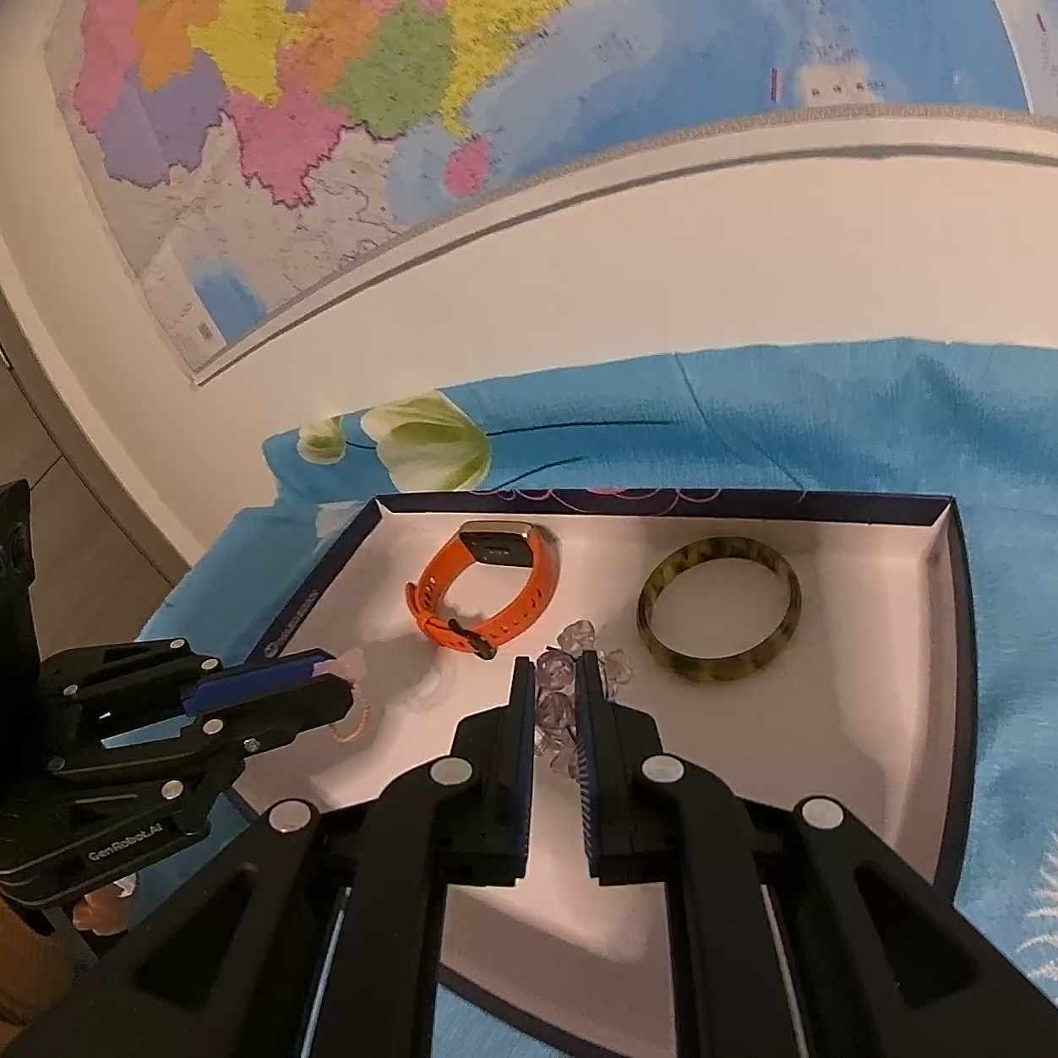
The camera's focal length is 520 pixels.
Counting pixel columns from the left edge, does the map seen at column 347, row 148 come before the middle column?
yes

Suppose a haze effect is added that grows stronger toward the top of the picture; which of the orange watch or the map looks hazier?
the map

